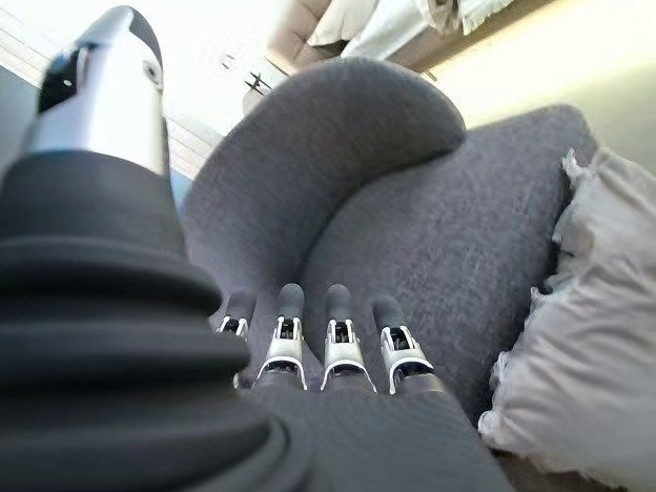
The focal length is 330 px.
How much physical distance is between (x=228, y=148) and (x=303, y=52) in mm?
1497

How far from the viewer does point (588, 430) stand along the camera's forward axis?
1.196 ft

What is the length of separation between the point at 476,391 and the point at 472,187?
30.3 centimetres

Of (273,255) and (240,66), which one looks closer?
(273,255)

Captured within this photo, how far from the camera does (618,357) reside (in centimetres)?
36.7

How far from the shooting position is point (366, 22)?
198.1 centimetres

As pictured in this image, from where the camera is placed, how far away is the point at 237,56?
186.4 centimetres

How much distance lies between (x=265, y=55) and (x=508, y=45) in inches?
51.24

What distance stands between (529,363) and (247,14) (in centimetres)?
218.9

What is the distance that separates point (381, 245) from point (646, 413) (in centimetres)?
39.4

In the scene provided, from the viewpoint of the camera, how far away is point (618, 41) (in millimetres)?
1004

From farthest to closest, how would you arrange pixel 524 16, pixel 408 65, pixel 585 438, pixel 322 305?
1. pixel 408 65
2. pixel 524 16
3. pixel 322 305
4. pixel 585 438

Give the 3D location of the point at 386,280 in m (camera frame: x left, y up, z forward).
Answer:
(-0.101, -0.059, 0.582)

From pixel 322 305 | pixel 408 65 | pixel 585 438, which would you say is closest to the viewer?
pixel 585 438

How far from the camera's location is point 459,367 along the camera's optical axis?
1.425ft

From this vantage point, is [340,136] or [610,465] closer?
[610,465]

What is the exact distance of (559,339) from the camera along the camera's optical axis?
0.394 m

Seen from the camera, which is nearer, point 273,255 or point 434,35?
point 273,255

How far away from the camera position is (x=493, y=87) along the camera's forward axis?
138.0 centimetres

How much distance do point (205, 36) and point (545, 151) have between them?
1.912 meters

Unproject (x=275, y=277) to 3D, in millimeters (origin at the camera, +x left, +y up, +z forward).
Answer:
(136, -82, 861)

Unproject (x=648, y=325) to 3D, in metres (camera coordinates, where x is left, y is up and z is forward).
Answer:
(-0.320, -0.078, 0.366)

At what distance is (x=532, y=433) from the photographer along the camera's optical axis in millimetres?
375
